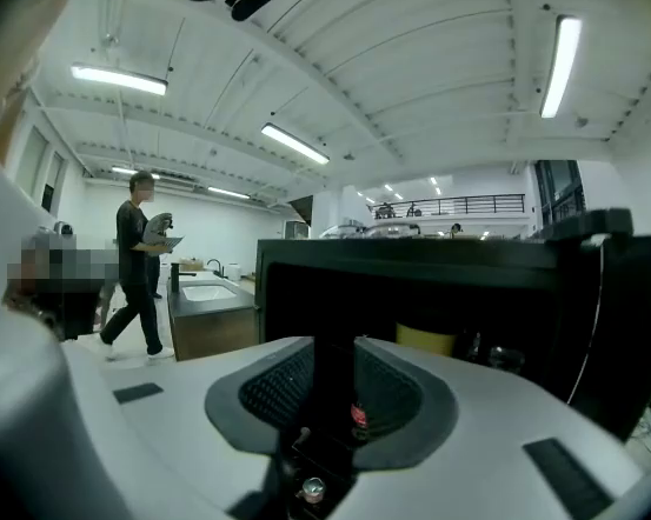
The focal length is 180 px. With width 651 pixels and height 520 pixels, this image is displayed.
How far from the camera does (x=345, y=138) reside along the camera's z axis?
243.6 cm

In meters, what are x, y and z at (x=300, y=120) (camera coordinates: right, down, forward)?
(-0.370, -1.951, 2.075)

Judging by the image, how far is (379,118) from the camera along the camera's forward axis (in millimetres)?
1898

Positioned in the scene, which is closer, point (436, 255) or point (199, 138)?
point (436, 255)

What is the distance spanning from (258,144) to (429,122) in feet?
8.994

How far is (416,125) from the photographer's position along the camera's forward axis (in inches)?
74.51

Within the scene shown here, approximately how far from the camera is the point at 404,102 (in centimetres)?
154.9

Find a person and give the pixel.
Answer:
(140, 264)

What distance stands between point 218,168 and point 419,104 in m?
4.195

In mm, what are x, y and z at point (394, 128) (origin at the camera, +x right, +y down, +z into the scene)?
(980, -1877, 2051)

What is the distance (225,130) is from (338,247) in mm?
3292

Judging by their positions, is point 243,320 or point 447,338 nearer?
point 447,338

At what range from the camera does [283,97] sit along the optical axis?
5.364ft

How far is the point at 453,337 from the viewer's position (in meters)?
0.237

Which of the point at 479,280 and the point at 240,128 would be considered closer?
the point at 479,280

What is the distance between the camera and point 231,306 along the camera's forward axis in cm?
84.2

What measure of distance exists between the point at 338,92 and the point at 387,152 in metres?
1.309

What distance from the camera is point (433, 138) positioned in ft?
6.738
